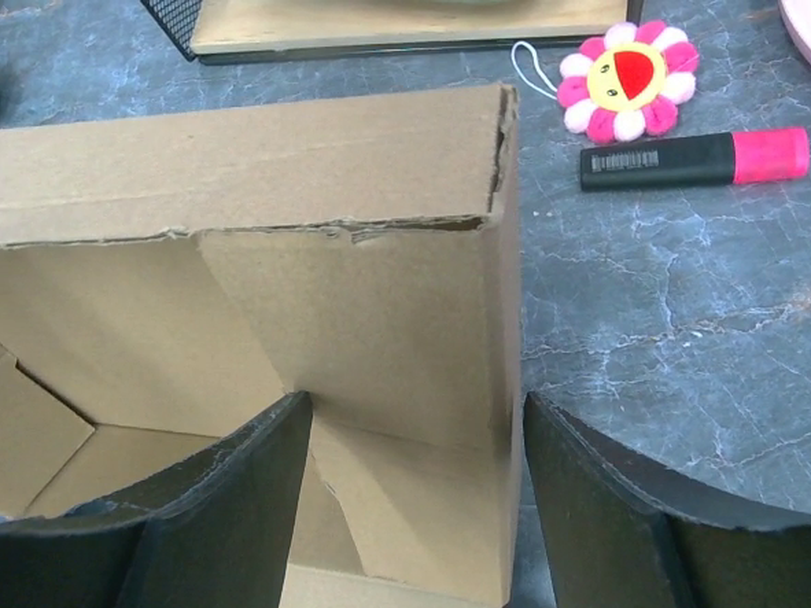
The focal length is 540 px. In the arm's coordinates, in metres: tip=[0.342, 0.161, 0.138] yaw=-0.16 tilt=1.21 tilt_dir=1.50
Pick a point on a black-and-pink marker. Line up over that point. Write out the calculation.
Black-and-pink marker: pixel (759, 157)
Going straight down, the gripper lands at: (416, 405)
Error right in the image: about 0.146 m
Error up in the image: about 0.133 m
Image right, in the arm's axes = (cos(yaw), sin(yaw)) = (cos(-0.16), sin(-0.16)) = (0.987, -0.159)
Image up, in the arm's axes = (-sin(yaw), cos(yaw)) = (0.159, 0.987)
Move = error right * image right + error up * image up = 0.146 * (0.987, -0.159) + 0.133 * (0.159, 0.987) = (0.165, 0.108) m
Goal = tip + move = (0.342, 0.161) + (0.165, 0.108) = (0.507, 0.269) m
Distance to move = sqrt(0.165^2 + 0.108^2) = 0.197 m
Lined up to begin with (within 0.02 m)? 0.197 >= 0.02, so no
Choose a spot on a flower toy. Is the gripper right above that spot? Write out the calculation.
Flower toy: pixel (627, 78)
Going straight down, the gripper lands at: (416, 405)
Error right in the image: about 0.092 m
Error up in the image: about 0.188 m
Image right, in the arm's axes = (cos(yaw), sin(yaw)) = (cos(-0.16), sin(-0.16)) = (0.987, -0.159)
Image up, in the arm's axes = (-sin(yaw), cos(yaw)) = (0.159, 0.987)
Move = error right * image right + error up * image up = 0.092 * (0.987, -0.159) + 0.188 * (0.159, 0.987) = (0.121, 0.171) m
Goal = tip + move = (0.342, 0.161) + (0.121, 0.171) = (0.463, 0.332) m
Distance to move = sqrt(0.121^2 + 0.171^2) = 0.209 m
Lined up (within 0.02 m)? 0.209 >= 0.02, so no
